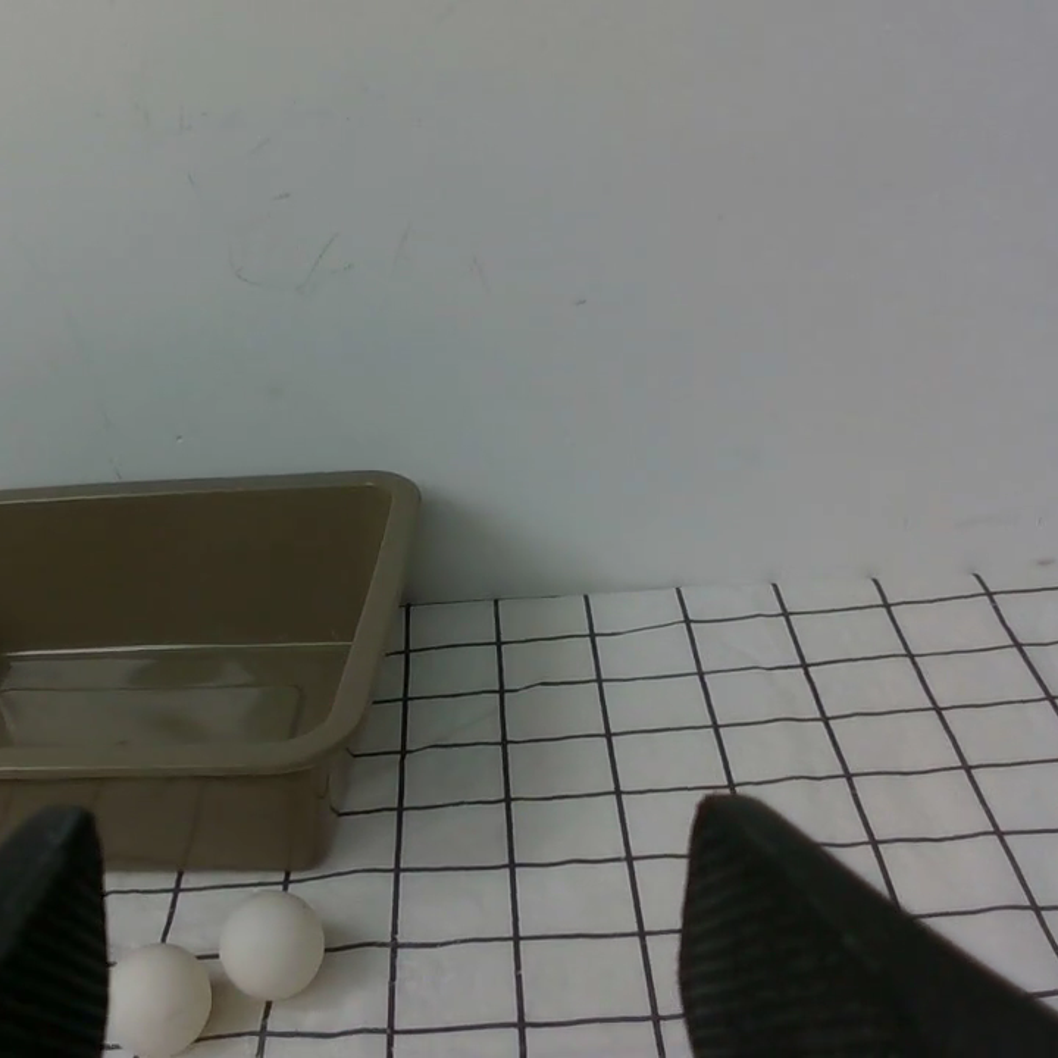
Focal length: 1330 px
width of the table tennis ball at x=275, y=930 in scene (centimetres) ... 4
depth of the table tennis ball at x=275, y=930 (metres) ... 0.50
